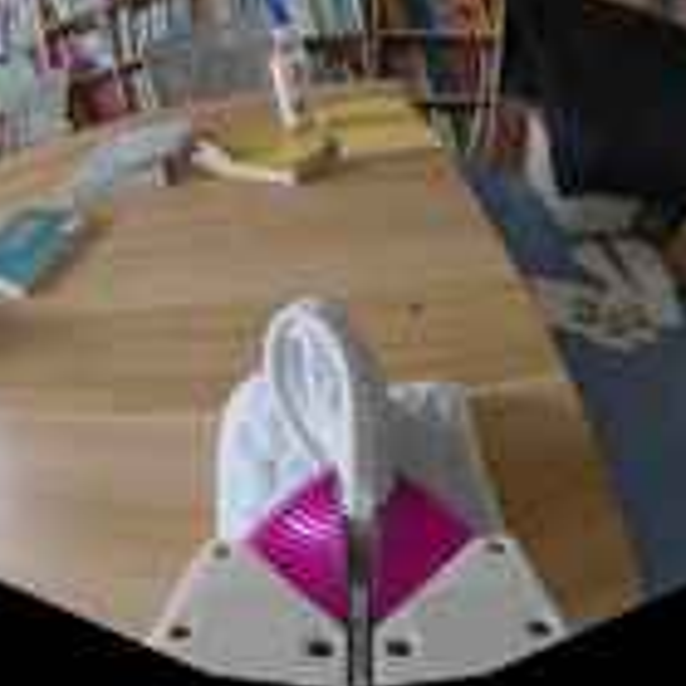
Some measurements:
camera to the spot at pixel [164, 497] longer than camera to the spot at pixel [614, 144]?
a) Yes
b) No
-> b
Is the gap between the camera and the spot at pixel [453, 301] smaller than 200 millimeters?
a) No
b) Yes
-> a
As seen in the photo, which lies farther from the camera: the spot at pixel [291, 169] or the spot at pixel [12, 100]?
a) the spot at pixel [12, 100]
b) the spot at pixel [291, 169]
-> a
